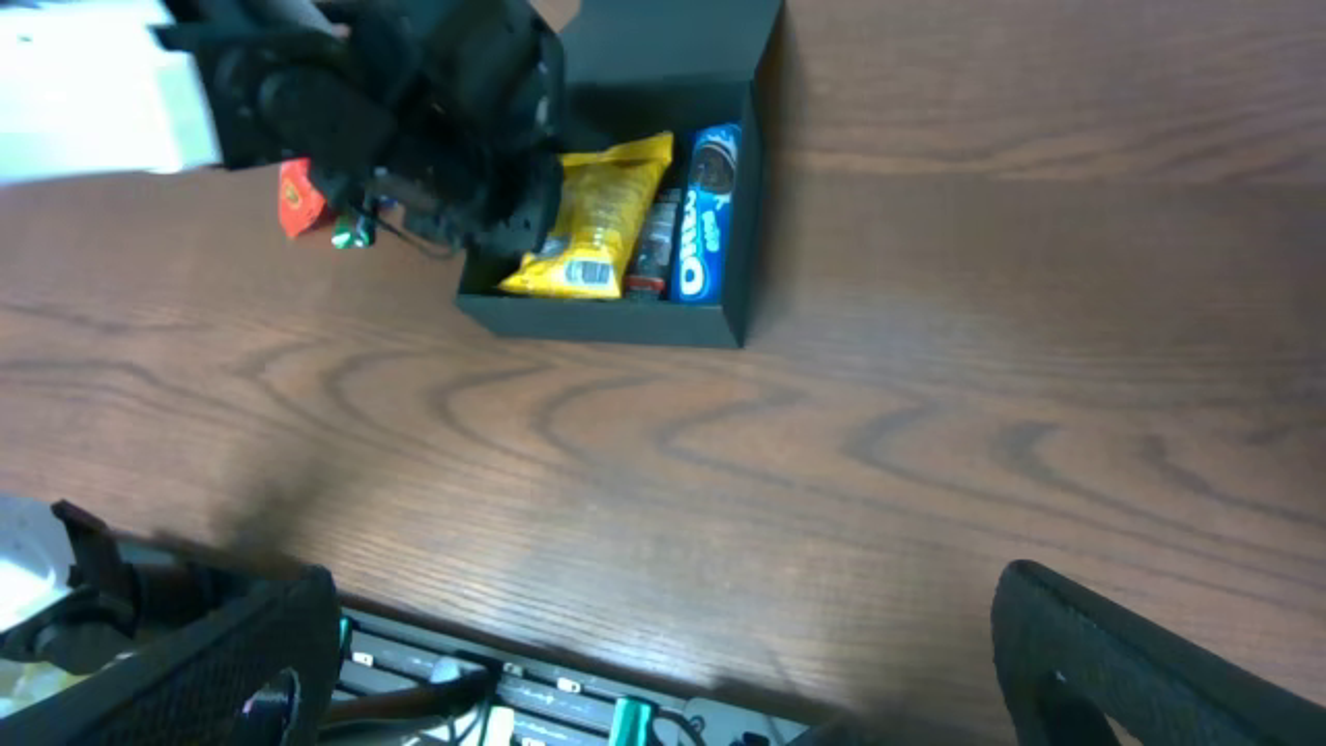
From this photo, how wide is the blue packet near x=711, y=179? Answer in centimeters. 3.6 centimetres
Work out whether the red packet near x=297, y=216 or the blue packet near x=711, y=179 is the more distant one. The red packet
